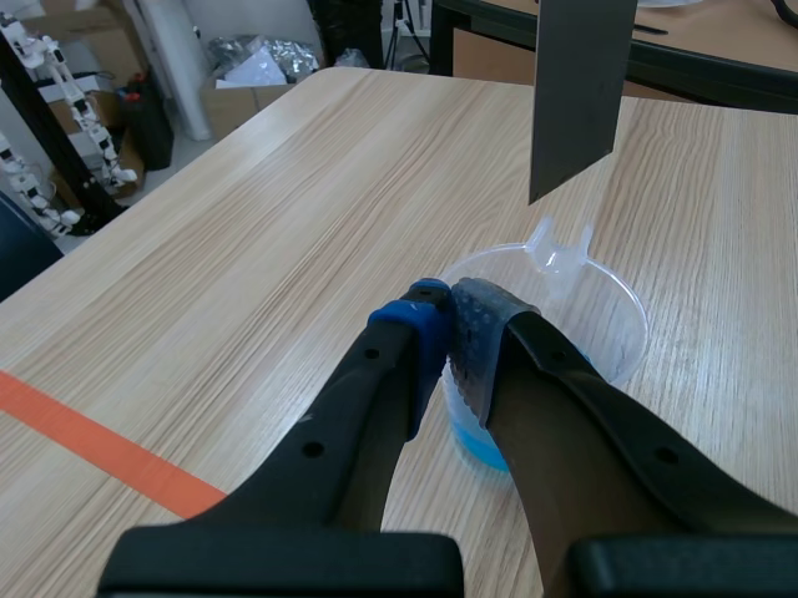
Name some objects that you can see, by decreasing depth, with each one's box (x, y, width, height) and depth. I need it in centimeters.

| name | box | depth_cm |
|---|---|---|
| clear plastic bag | [334, 49, 35, 20] | 213.5 |
| cardboard box | [201, 77, 93, 63] | 206.0 |
| cardboard box | [49, 131, 97, 78] | 189.2 |
| cardboard box | [22, 0, 125, 87] | 188.1 |
| cardboard box | [49, 92, 77, 43] | 187.5 |
| orange tape strip | [0, 371, 226, 147] | 25.8 |
| clear plastic cup | [441, 217, 207, 253] | 24.4 |

